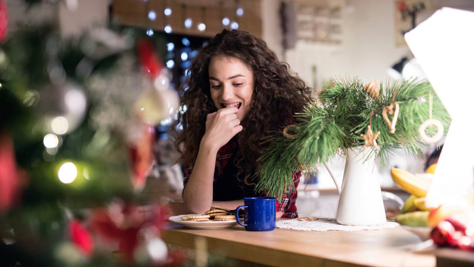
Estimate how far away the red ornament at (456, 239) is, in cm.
72.5
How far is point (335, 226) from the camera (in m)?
1.194
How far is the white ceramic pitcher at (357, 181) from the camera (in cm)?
116.8
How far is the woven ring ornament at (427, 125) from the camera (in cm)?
97.4
